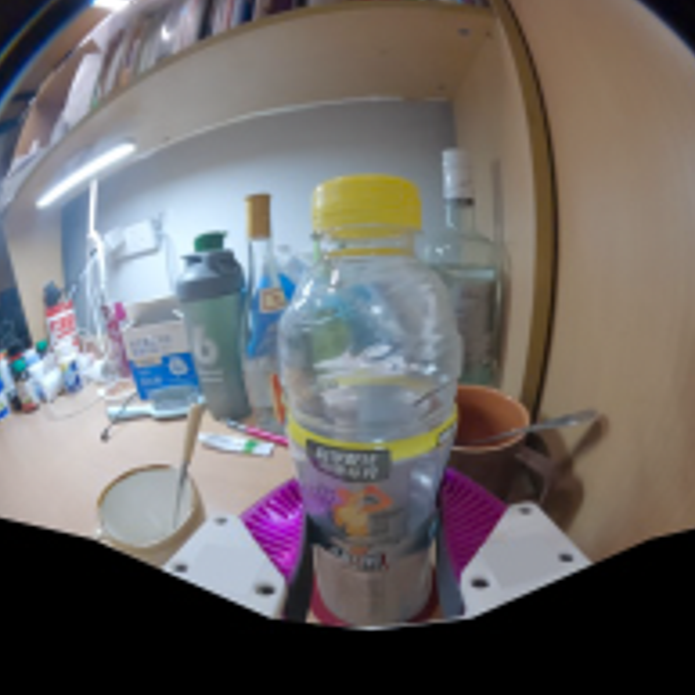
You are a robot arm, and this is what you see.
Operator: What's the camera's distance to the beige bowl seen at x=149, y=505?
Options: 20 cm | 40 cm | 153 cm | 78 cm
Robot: 20 cm
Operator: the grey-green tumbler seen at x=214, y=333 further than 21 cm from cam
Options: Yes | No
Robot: Yes
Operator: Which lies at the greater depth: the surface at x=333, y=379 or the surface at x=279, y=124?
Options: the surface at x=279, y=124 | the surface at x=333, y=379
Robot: the surface at x=279, y=124
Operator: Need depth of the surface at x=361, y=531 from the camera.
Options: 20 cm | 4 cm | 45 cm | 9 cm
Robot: 9 cm
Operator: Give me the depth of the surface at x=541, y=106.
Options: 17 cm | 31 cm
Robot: 17 cm
